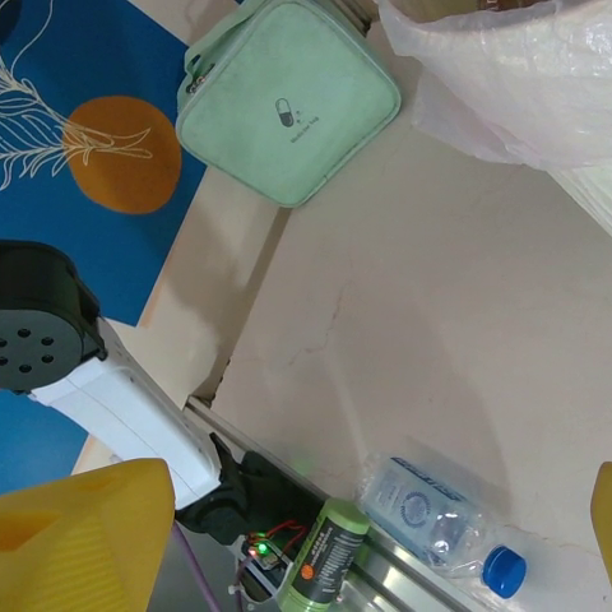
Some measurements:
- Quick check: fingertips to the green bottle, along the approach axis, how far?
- 24.0 cm.
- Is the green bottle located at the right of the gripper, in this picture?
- No.
